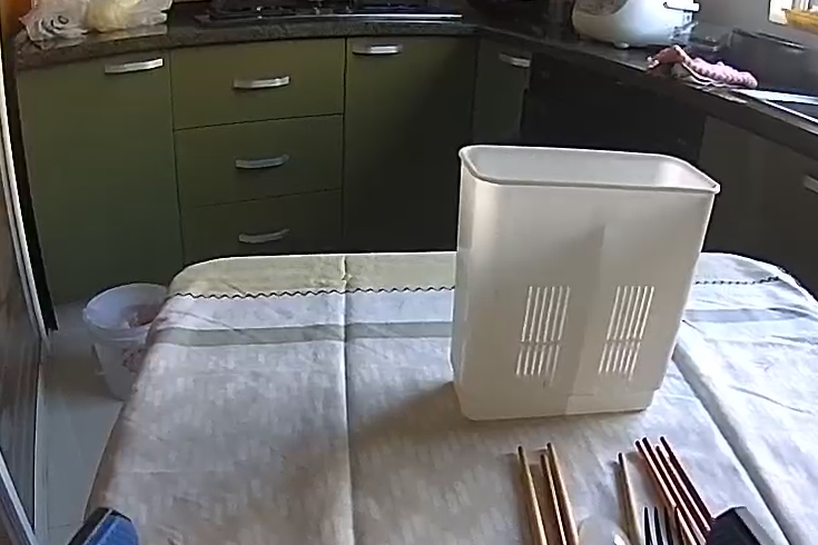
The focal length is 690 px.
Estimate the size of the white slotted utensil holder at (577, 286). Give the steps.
Physical size ≈ 16.6 cm
Opposite edges: (574, 416), (590, 150)
Size in the image = √((590 − 574)² + (416 − 150)²) = 266 px
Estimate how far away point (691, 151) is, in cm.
122.1
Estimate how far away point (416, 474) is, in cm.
37.8
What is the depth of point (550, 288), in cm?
37.4
